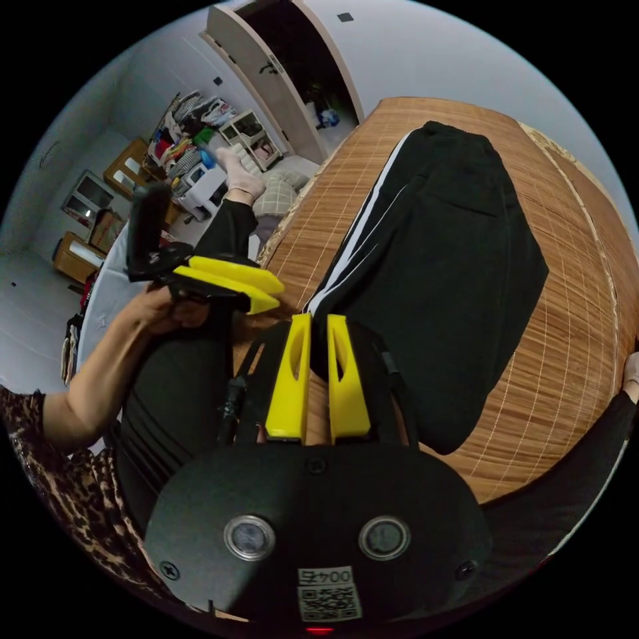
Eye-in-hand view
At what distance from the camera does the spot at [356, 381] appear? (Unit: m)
0.077m

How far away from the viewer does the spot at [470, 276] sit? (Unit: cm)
18.4cm

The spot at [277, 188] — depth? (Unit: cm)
53.6cm

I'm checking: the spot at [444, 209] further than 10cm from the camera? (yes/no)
yes

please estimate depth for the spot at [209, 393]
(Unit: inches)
10.0in

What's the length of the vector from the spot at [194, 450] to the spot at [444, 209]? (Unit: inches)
20.4in

